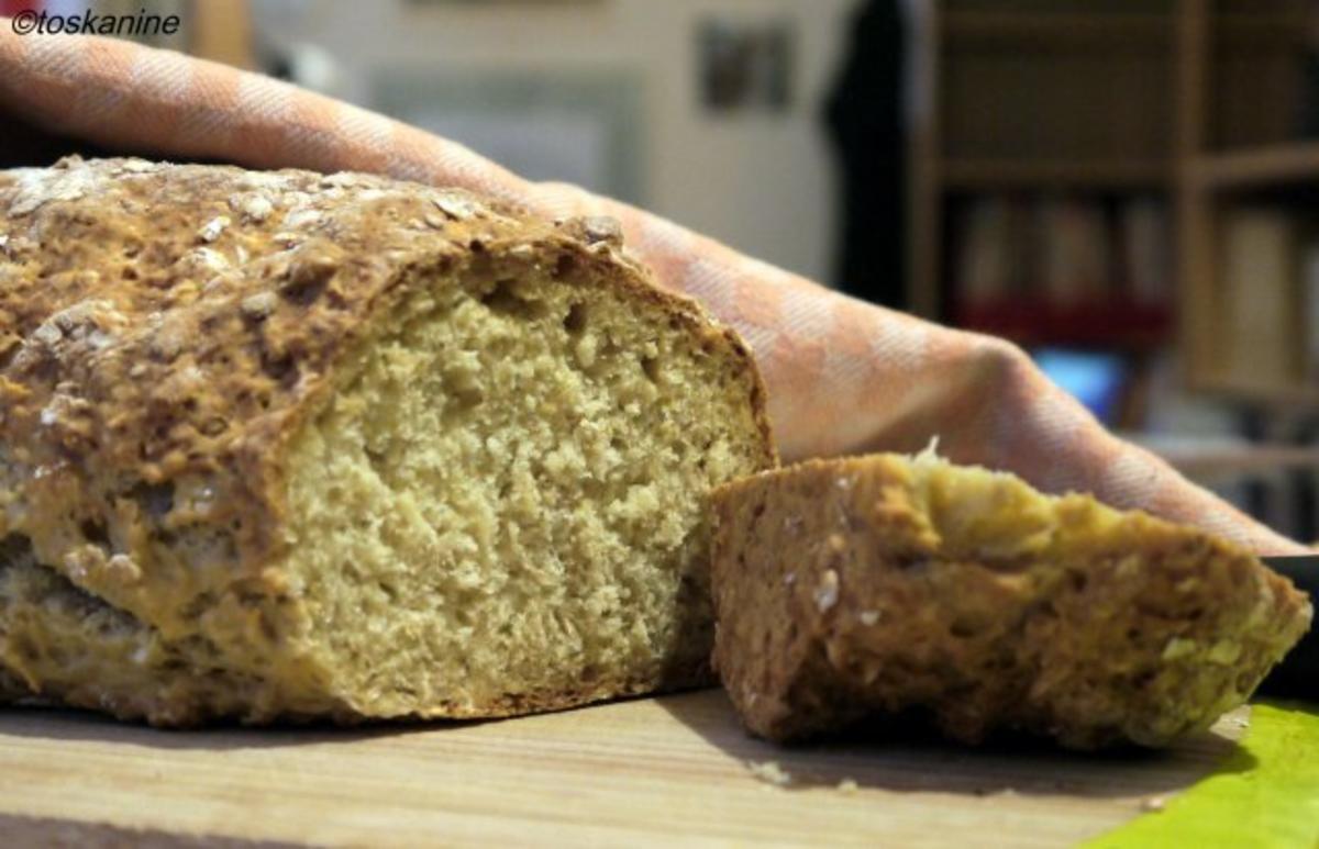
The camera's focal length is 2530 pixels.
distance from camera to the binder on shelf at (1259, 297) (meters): 3.97
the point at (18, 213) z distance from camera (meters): 2.17
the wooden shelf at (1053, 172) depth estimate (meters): 4.49
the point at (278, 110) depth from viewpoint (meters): 2.29
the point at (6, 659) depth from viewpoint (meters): 2.10
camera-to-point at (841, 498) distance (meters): 2.01
